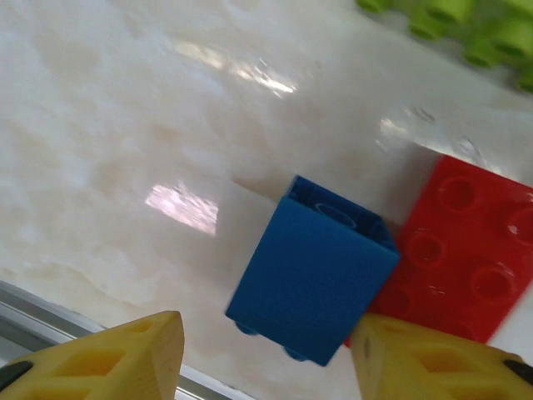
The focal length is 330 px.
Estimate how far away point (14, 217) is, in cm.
13.3
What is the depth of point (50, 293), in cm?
14.0
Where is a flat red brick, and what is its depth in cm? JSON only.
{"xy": [466, 250], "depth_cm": 8.6}
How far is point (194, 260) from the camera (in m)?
0.123
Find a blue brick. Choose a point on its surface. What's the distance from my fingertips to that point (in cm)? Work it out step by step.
Where the fingertips would meet: at (268, 327), depth ≈ 9.3 cm
Blue brick: at (312, 271), depth ≈ 7.9 cm
Ahead = object depth − fingertip depth = 7.9 − 9.3 = -1.4 cm
Right of the fingertips ≈ 1.1 cm
Down from the fingertips ≈ -1.9 cm
Distance = √(ahead² + right² + down²) = √((-1.4)² + 1.1² + (-1.9)²) = 2.6 cm
